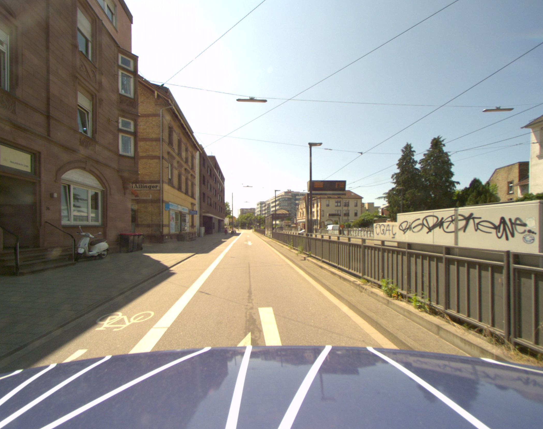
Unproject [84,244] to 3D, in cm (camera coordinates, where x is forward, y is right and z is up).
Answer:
(845, -737, -116)

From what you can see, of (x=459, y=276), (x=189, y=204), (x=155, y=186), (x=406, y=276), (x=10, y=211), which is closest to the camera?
(x=459, y=276)

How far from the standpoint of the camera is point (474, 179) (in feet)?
132

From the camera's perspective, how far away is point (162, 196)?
19536mm

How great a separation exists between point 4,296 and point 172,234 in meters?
17.2

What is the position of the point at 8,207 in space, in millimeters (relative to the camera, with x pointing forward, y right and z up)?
(7176, -9012, 268)

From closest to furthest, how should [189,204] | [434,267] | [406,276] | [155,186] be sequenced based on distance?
[434,267] → [406,276] → [155,186] → [189,204]

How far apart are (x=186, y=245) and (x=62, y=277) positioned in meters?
12.5

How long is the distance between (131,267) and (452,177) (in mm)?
50673

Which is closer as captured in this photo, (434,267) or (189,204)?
(434,267)

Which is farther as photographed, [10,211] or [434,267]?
[10,211]

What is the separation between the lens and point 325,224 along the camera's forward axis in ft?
268

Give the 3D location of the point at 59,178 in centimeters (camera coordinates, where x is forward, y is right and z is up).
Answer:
(831, -815, 138)

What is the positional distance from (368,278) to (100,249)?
10092mm

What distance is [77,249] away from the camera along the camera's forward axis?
325 inches

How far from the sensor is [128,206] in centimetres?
1341

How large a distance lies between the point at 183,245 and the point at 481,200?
4220 centimetres

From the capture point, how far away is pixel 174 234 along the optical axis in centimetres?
2181

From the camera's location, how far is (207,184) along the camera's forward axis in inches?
1593

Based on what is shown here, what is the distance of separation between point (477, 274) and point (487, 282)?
0.17m

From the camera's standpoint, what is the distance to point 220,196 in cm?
6328

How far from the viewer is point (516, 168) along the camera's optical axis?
44.8 metres

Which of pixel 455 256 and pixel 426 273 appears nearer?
pixel 455 256
